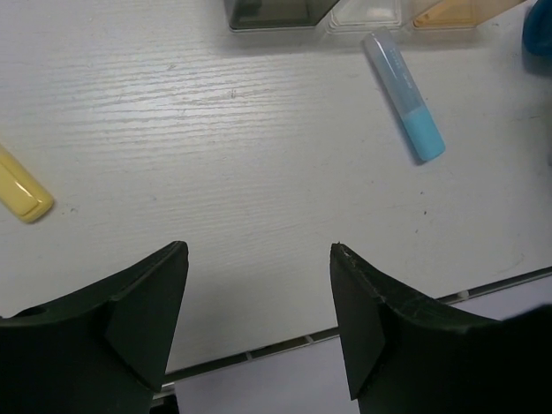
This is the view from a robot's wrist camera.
- the surface at <319, 132> camera depth: 28.6cm.
- farthest of the surface at <192, 311> and the surface at <53, 319>: The surface at <192, 311>.
- the surface at <176, 145> depth estimate: 25.5cm.
- camera-to-surface at <305, 52> distance: 27.9cm.
- est. distance the surface at <319, 132> to the surface at <192, 311>: 17.4cm.
- depth of the surface at <197, 401>: 26.5cm.
- depth at the surface at <321, 250>: 29.1cm.
- dist the surface at <321, 250> to the surface at <176, 145>: 14.3cm.
